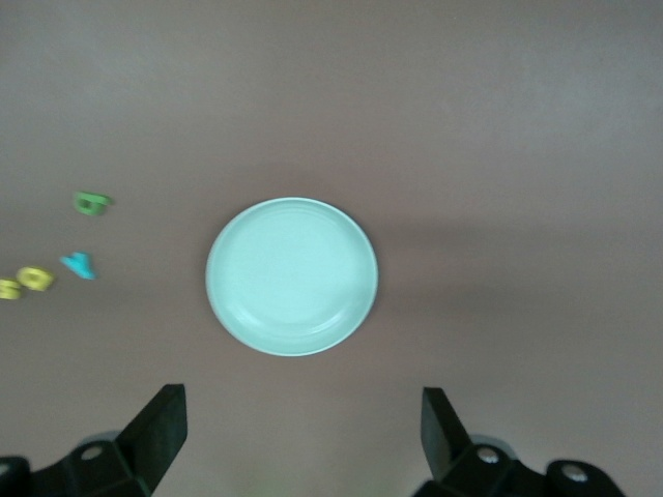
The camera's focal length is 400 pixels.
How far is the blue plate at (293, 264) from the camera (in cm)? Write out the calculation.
Actual span: about 20.0 cm
Edges: (206, 276), (377, 276)
Apparent span = 377 - 206 = 171 px
Depth = focal length * actual span / apparent span = 400 * 20.0 / 171 = 46.8 cm
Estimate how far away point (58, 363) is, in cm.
50.4
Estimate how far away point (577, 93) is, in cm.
46.4
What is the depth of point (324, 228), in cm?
47.6
